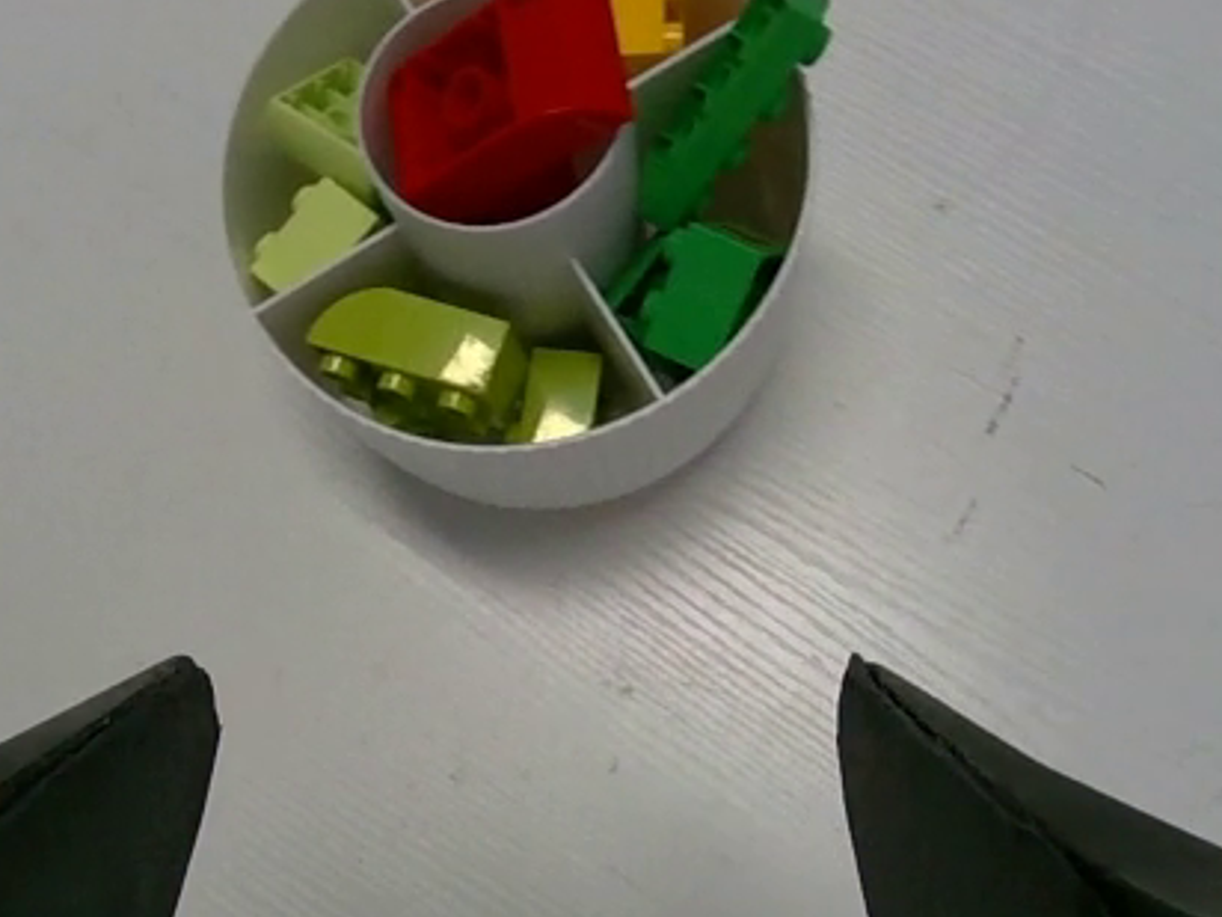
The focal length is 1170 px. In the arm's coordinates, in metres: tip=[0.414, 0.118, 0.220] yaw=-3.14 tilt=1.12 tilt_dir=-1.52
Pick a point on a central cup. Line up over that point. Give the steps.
Central cup: at (517, 262)
Spot straight below the gripper: (622, 771)
Error right in the image ≈ -0.017 m
Error up in the image ≈ 0.109 m
Image right, in the arm's axes = (cos(yaw), sin(yaw)) = (cos(-3.14), sin(-3.14)) = (-1.000, -0.002)
Image up, in the arm's axes = (-sin(yaw), cos(yaw)) = (0.002, -1.000)
Move = error right · image right + error up · image up = -0.017 · (-1.000, -0.002) + 0.109 · (0.002, -1.000) = (0.017, -0.109) m
New position = tip + move = (0.414, 0.118) + (0.017, -0.109) = (0.431, 0.009) m
Distance to move = √(0.017² + (-0.109)²) = 0.110 m
Lined up to begin with (within 0.02 m)? 0.110 ≥ 0.02, so no
